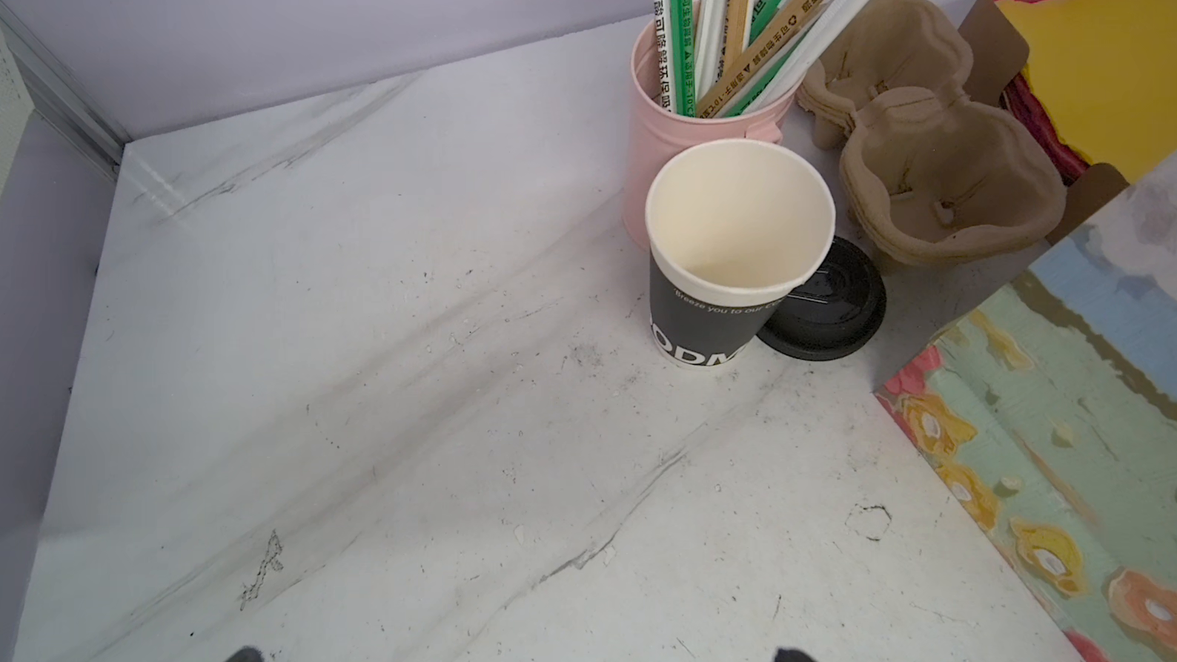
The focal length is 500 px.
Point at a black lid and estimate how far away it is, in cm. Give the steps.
Location: (826, 320)
Edge pixels: (794, 357), (872, 264)
Size in pixels = sqrt((872 - 794)^2 + (357 - 264)^2) = 121 px
Actual size: about 7.7 cm
Depth = focal length * actual size / size in pixels = 500 * 7.7 / 121 = 31.8 cm
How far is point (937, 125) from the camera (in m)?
0.321
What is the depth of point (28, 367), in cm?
39.5
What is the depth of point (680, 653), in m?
0.278
